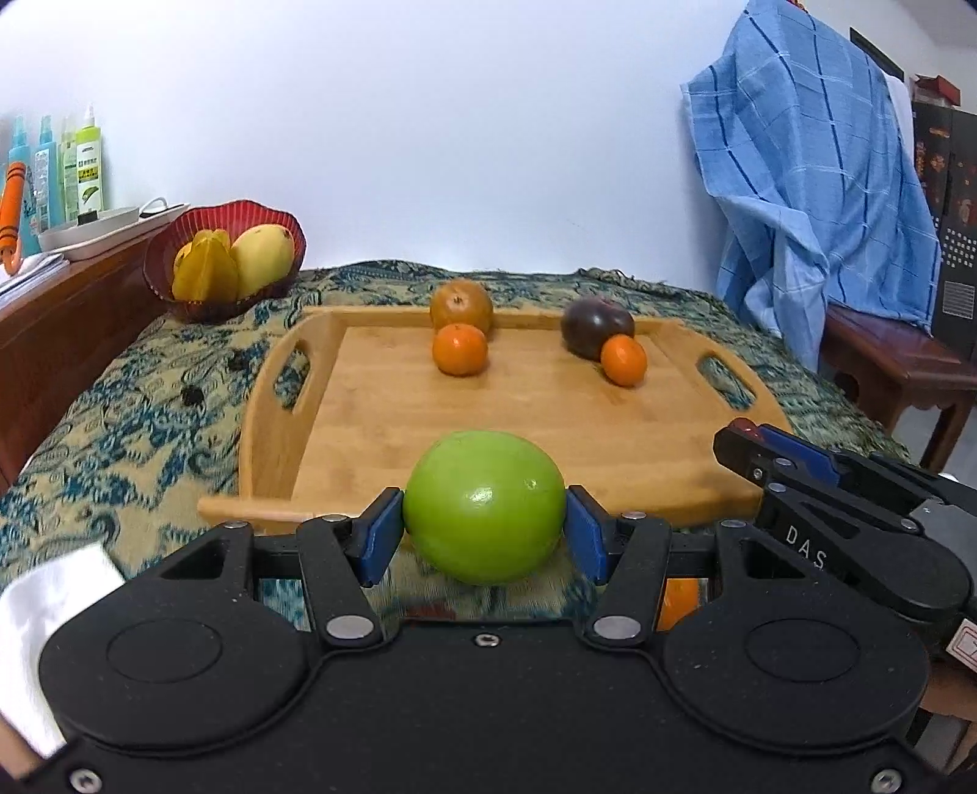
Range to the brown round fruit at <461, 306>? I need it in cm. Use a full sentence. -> Along the camera's viewing axis, the brown round fruit at <461, 306> is 37 cm out.
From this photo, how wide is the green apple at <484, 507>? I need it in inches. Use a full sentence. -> The true width of the green apple at <484, 507> is 2 in.
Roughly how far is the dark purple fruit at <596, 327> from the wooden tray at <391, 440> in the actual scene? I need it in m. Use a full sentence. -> Measured in 3D, the distance from the dark purple fruit at <596, 327> to the wooden tray at <391, 440> is 0.20 m.
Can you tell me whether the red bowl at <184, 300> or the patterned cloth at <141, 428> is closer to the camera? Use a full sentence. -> Comparing how far the red bowl at <184, 300> and the patterned cloth at <141, 428> are from the camera, the nearer is the patterned cloth.
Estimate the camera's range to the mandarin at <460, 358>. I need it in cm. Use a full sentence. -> The z-distance from the camera to the mandarin at <460, 358> is 34 cm.
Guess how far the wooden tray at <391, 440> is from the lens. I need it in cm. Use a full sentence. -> The wooden tray at <391, 440> appears at a camera distance of 28 cm.
